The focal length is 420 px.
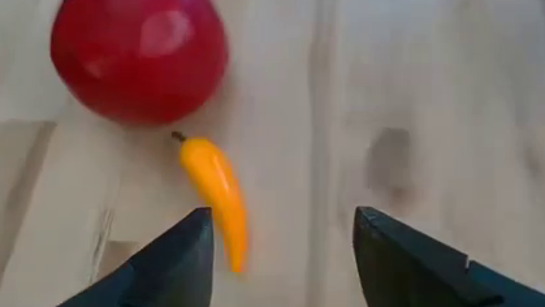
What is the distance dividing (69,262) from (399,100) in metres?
0.148

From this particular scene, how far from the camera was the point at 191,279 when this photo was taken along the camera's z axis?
0.247ft

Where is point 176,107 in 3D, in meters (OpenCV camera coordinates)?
(-0.038, -0.018, 0.163)

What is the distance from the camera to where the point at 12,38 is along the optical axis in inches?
9.01

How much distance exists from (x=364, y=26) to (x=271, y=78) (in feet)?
0.159

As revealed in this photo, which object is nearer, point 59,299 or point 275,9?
point 59,299

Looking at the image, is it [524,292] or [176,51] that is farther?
[176,51]

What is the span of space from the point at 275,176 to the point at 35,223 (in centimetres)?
10.5

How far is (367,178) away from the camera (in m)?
0.160

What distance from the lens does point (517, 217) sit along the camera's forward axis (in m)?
0.146

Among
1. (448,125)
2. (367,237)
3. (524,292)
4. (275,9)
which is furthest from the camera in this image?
(275,9)

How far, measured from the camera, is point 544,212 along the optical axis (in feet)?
0.475

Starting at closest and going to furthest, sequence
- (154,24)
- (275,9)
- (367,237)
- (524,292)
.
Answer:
(524,292) < (367,237) < (154,24) < (275,9)

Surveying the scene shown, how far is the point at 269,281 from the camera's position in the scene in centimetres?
14.9

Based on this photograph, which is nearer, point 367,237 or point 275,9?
point 367,237

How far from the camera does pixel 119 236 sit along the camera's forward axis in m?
0.166

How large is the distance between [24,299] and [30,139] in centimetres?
7.5

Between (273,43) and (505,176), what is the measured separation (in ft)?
0.360

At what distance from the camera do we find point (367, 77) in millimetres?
179

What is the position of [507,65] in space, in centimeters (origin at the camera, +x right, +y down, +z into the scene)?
(9.3, -3.5, 17.1)

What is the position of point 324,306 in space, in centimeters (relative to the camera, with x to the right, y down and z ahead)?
(1.7, 5.2, 14.3)

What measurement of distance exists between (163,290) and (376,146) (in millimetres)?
120

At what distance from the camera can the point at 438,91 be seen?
0.171 m
